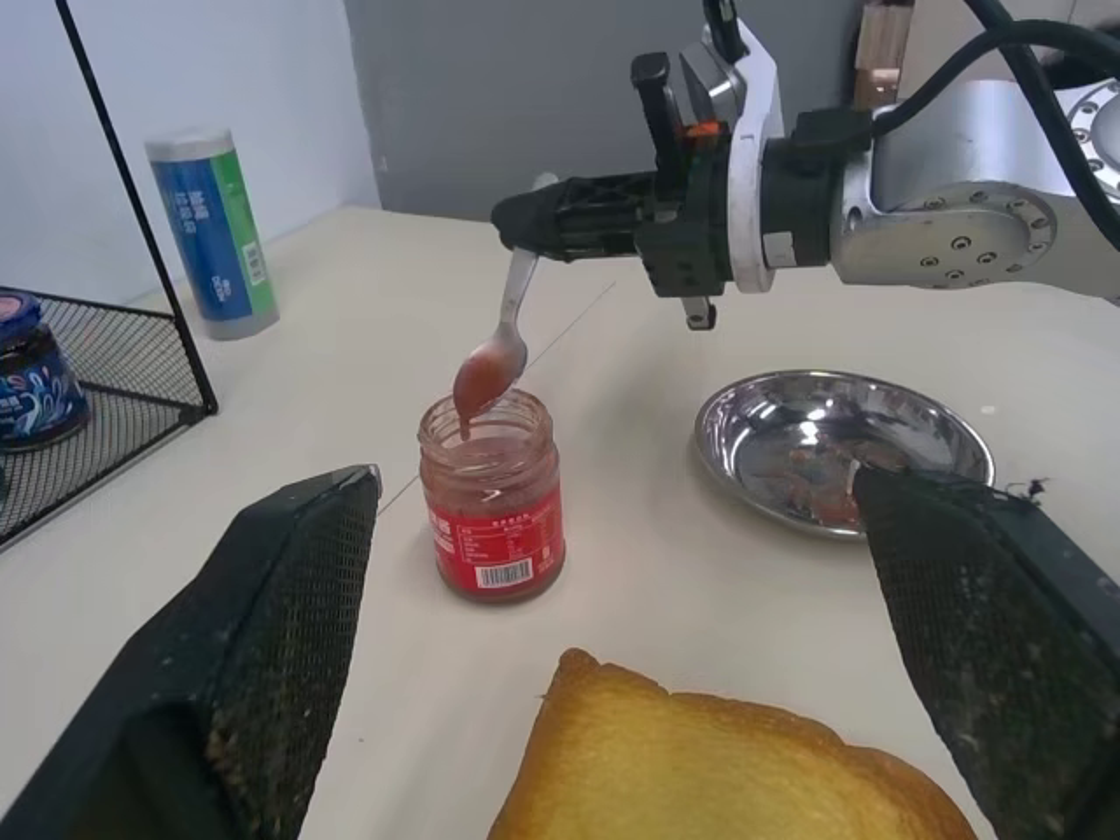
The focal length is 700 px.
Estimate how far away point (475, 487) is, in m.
0.270
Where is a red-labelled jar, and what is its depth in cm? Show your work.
Location: (492, 485)
Edge pixels: (482, 416), (506, 600)
Size in the image = sqrt((506 - 482)**2 + (600 - 416)**2) = 186 px
Actual size ~ 7.8 cm
Depth = focal length * actual size / size in the image = 700 * 7.8 / 186 = 29.4 cm
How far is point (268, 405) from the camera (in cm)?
44.2
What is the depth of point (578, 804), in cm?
20.7
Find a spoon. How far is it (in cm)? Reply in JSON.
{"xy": [492, 368], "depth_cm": 28.8}
